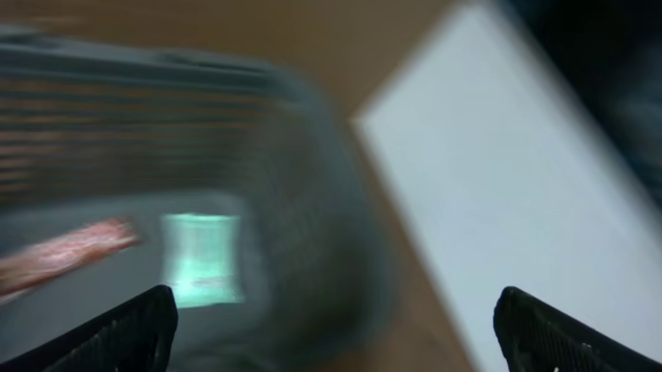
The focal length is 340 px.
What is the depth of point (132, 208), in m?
0.463
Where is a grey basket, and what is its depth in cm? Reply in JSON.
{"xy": [148, 132], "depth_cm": 37.4}
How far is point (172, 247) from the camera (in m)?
0.463
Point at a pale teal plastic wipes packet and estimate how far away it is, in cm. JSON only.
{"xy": [201, 278], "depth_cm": 45.8}
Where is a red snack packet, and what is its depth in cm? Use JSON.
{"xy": [49, 258], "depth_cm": 38.2}
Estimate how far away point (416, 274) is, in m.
0.705
